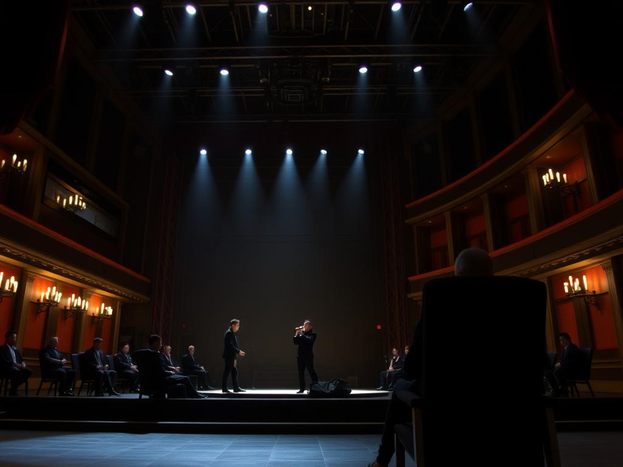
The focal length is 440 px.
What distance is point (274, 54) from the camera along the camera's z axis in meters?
11.3

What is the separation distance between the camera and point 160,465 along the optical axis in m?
3.06

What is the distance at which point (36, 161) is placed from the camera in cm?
959

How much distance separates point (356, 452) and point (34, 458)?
8.28 ft

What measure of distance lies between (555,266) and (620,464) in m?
7.32

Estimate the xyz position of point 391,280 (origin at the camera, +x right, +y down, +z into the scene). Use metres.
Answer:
(2.58, 1.50, 14.20)

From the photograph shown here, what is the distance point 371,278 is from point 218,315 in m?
5.26

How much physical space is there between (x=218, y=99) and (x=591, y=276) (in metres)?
11.4

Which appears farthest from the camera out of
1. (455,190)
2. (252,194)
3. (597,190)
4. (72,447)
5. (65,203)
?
(252,194)

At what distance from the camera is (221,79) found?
12.9 meters

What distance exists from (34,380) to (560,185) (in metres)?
12.5

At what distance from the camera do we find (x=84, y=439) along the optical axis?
4559 millimetres

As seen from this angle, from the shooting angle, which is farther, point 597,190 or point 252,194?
point 252,194

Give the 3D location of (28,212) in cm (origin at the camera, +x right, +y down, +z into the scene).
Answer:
(-595, -44, 925)

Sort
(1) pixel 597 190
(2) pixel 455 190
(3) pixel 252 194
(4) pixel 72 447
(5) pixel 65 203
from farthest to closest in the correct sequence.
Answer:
(3) pixel 252 194
(2) pixel 455 190
(5) pixel 65 203
(1) pixel 597 190
(4) pixel 72 447

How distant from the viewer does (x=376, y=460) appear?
214 centimetres

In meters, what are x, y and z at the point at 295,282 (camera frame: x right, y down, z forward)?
(-0.55, 1.67, 15.01)

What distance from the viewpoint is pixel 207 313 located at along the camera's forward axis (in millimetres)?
14625

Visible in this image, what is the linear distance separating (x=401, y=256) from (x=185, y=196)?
7.64m

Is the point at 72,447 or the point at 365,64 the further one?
the point at 365,64

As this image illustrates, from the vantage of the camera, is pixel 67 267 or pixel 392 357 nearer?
pixel 67 267

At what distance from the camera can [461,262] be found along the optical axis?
1970 mm

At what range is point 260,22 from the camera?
1073cm
